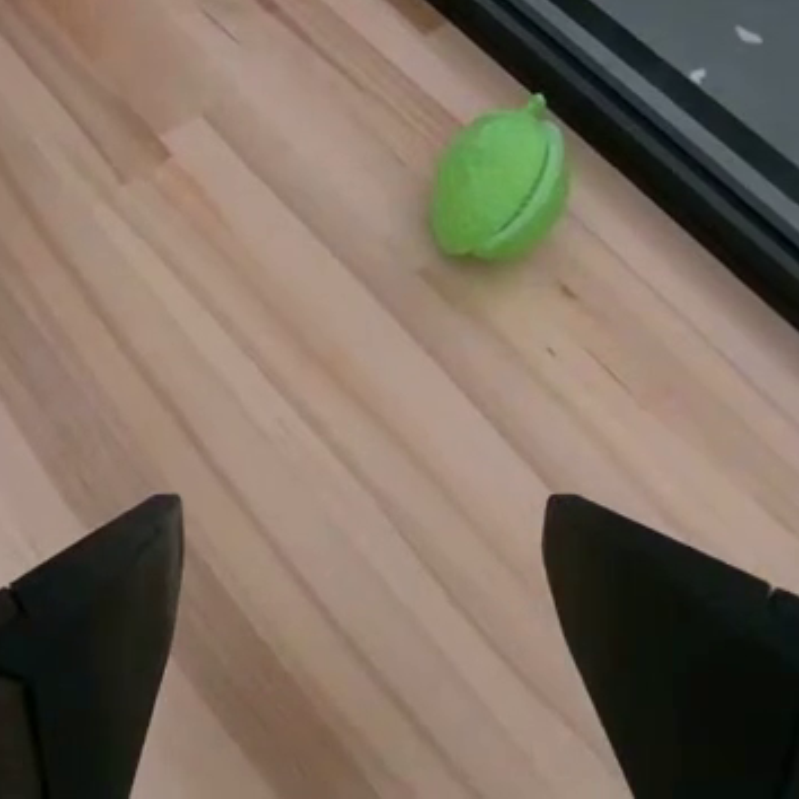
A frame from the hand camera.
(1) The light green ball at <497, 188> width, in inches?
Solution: About 2.2 inches, judging by the image.
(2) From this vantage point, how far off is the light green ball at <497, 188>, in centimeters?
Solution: Estimated at 28.0 centimeters.
